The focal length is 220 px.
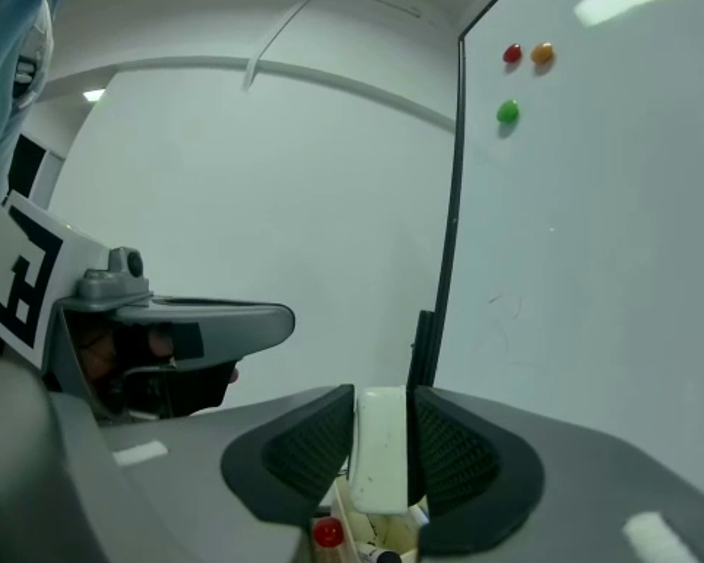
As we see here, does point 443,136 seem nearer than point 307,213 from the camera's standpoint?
No

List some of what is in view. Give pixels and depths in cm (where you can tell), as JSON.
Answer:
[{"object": "green magnet", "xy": [507, 114], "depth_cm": 15.8}, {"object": "orange magnet", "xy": [541, 56]}, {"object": "white eraser", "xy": [381, 458]}, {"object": "red-capped marker", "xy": [324, 534]}, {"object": "red magnet", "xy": [511, 56]}]

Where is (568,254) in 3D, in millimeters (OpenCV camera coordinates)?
(141, -19, 102)

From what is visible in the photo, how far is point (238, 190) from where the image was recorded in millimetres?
792

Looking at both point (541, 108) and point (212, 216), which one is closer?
point (541, 108)

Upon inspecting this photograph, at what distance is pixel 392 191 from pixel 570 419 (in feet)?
3.046

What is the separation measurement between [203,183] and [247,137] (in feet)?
0.827

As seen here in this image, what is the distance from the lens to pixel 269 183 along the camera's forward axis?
2.659ft

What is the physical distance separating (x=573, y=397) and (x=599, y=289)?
6.9 centimetres

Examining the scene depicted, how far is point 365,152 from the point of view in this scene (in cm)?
87.3

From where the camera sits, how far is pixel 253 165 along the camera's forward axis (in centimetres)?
80.4

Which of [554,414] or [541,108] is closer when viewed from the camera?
[554,414]

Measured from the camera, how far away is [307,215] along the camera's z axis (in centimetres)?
82.7

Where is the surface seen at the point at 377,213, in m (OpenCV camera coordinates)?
(0.098, -0.276, 0.867)

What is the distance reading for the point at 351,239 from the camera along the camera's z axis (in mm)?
846

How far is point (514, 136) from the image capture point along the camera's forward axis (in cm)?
15.5

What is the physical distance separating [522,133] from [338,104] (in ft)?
3.318

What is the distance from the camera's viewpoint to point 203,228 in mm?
769
